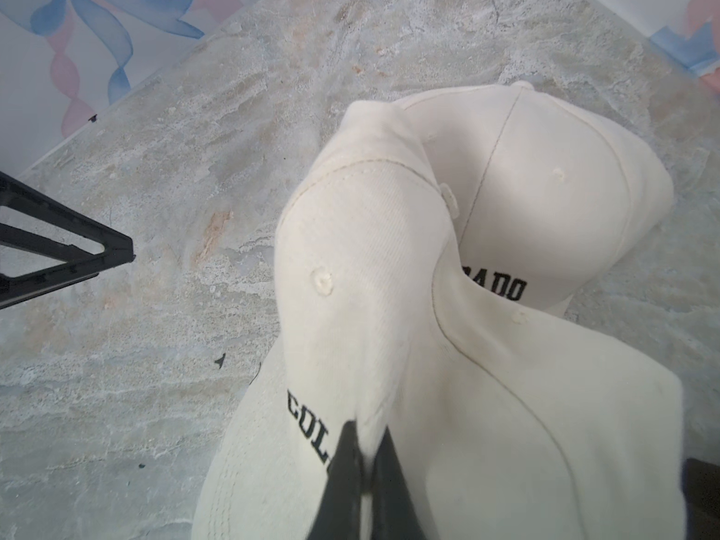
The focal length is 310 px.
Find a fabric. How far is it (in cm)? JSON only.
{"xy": [563, 188], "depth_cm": 15.2}
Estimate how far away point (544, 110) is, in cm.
16.1
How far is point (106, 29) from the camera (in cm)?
35.2
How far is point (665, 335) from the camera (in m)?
0.217
